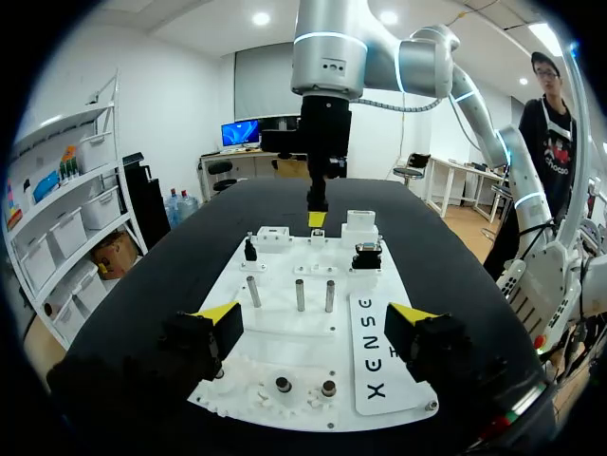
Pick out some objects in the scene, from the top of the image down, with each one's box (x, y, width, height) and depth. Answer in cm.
1. computer monitor: [221, 120, 39, 27]; 265.6 cm
2. white desk: [198, 149, 81, 53]; 252.4 cm
3. white desk: [425, 157, 79, 64]; 236.8 cm
4. black stool: [208, 161, 29, 31]; 198.1 cm
5. water bottle: [164, 188, 16, 41]; 164.0 cm
6. water bottle: [177, 190, 21, 31]; 167.4 cm
7. white assembly board: [189, 228, 249, 203]; 16.2 cm
8. metal peg: [247, 276, 15, 32]; 19.0 cm
9. metal peg: [325, 280, 10, 33]; 18.4 cm

